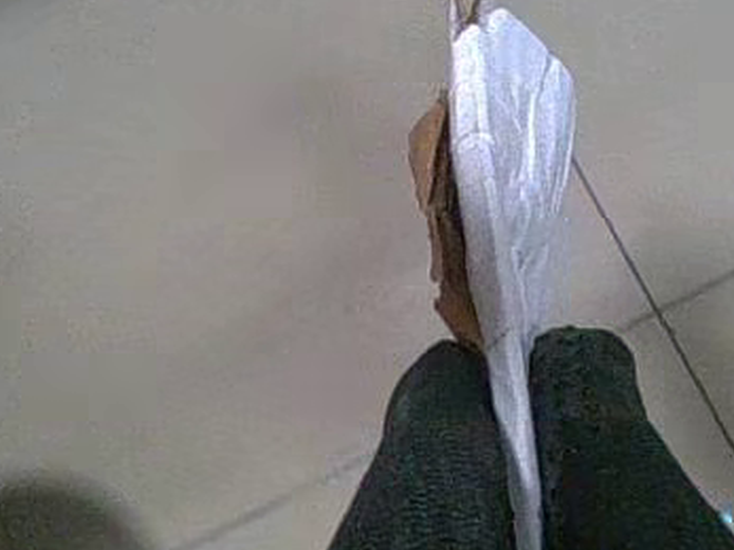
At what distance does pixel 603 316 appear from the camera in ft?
2.087

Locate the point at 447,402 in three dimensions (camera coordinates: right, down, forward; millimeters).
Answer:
(7, 11, 76)

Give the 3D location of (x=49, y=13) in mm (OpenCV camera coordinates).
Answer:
(-300, -247, 853)

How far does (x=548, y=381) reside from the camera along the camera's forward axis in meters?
0.075

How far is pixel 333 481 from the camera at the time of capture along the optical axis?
2.215ft

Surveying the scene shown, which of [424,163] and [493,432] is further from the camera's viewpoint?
[424,163]

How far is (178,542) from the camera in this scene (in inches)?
27.02

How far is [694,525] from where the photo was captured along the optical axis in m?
0.061

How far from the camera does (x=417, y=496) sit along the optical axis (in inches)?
2.58

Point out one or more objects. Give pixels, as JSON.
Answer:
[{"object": "tiled floor", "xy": [176, 235]}]

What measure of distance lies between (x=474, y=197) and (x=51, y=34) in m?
0.853

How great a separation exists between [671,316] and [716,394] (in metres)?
0.065

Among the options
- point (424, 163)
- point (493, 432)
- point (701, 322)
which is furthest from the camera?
point (701, 322)

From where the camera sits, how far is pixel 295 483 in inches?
26.90

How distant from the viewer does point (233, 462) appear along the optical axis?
0.695 m

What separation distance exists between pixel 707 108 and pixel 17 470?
637 millimetres

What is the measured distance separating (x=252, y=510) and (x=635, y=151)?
1.351 feet

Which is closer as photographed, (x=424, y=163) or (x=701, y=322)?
(x=424, y=163)
